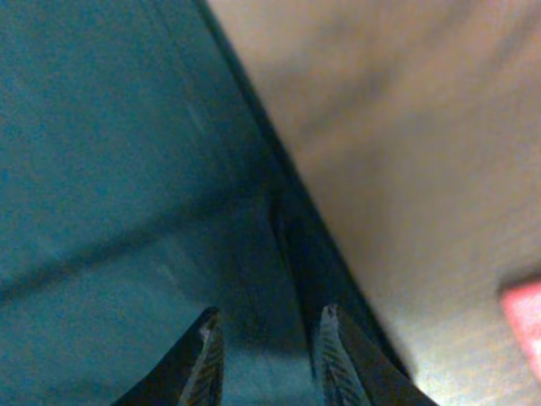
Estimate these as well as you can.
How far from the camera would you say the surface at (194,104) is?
About 0.145m.
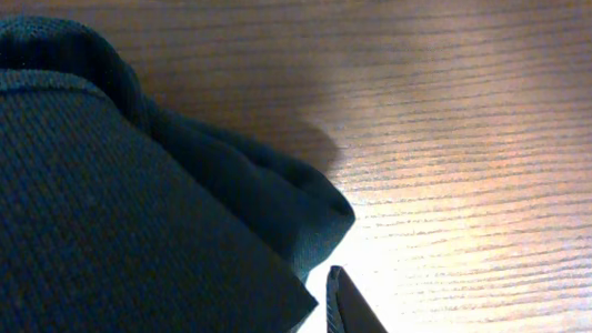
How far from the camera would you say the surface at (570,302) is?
About 0.168m.
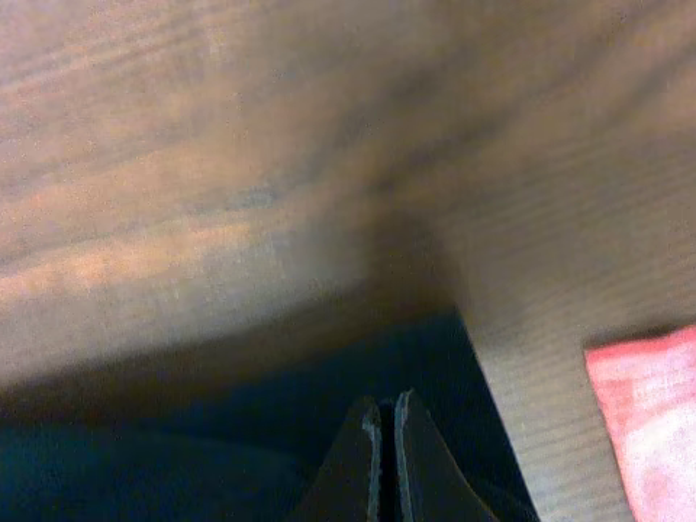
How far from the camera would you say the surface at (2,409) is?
About 0.180m.
